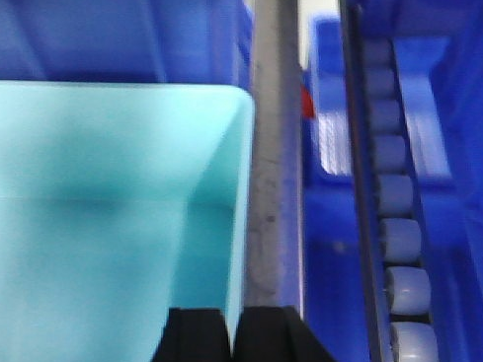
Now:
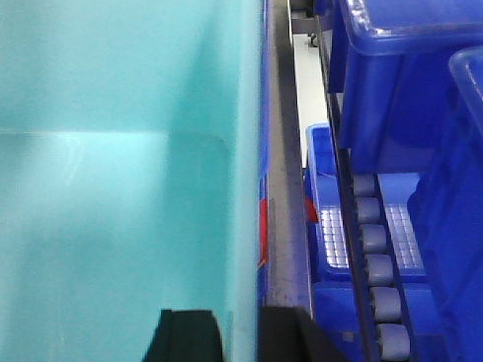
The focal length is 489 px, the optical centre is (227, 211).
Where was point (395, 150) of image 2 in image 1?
[419, 6]
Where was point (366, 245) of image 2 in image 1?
[375, 126]
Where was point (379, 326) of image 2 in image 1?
[384, 222]
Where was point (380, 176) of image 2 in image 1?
[397, 44]
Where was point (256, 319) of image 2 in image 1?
on the gripper
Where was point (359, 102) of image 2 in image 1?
out of view
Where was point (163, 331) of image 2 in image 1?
on the gripper
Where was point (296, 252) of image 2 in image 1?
[285, 128]
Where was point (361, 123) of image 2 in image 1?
out of view
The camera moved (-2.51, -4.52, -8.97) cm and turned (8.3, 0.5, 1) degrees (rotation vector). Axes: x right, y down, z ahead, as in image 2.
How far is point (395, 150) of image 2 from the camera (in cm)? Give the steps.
In image 1: (419, 6)
Lens distortion: small
Without the rotation = (419, 6) rotated by (-8.3, -0.5, -1) degrees = (402, 83)
Parallax in y = 83 - 150 = -67 px
Pixels from centre = 83 - 211 = -128 px
Depth = (focal length * move down - pixels from centre * move ahead) / parallax = (489 * (-4.52) - (-128) * (-8.97)) / (-67) = (-2210.28 - 1148.16) / (-67) = -3358.44 / (-67) = 50.1 cm
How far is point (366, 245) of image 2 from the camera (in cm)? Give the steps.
In image 1: (375, 126)
Lens distortion: small
Without the rotation = (375, 126) rotated by (-8.3, -0.5, -1) degrees = (367, 195)
Parallax in y = 195 - 245 = -50 px
Pixels from centre = 195 - 211 = -16 px
Depth = (focal length * move down - pixels from centre * move ahead) / parallax = (489 * (-4.52) - (-16) * (-8.97)) / (-50) = (-2210.28 - 143.52) / (-50) = -2353.8 / (-50) = 47.1 cm
